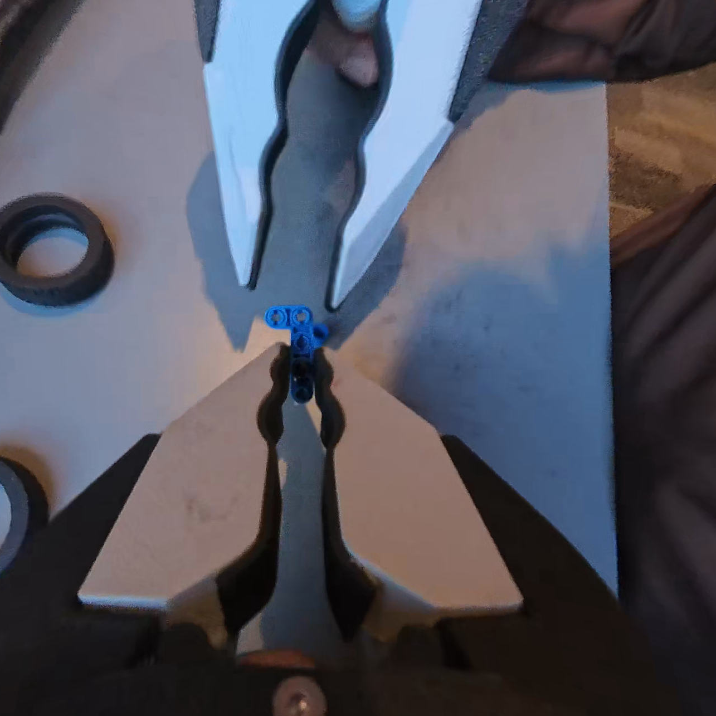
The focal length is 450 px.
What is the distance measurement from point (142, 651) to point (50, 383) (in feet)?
0.447

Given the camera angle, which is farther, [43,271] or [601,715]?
[43,271]

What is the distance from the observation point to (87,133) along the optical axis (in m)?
0.192

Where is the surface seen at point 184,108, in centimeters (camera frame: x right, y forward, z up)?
(-8.3, 21.1, 11.5)

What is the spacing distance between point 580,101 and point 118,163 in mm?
249

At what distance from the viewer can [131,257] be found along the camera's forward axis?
179mm

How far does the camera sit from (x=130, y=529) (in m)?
0.068

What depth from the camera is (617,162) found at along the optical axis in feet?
4.407

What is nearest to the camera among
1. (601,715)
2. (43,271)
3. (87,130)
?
(601,715)

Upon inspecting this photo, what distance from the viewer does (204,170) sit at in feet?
0.662

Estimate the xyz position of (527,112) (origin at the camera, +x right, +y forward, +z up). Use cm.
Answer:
(8.8, 26.7, 13.0)

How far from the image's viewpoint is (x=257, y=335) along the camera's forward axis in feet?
0.599

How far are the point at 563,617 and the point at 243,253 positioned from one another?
5.09 inches

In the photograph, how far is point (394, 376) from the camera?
193 mm

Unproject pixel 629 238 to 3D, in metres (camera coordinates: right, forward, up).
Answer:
(0.148, 0.279, 0.065)

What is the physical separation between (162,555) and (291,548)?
0.102 metres

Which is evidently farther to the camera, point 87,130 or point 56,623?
point 87,130

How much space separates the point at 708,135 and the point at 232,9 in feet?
5.805

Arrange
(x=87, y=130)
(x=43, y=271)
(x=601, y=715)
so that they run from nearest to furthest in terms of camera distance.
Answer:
1. (x=601, y=715)
2. (x=43, y=271)
3. (x=87, y=130)

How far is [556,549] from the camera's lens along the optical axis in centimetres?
7.4

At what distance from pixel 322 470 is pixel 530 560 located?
0.109 meters

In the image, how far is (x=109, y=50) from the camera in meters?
0.210
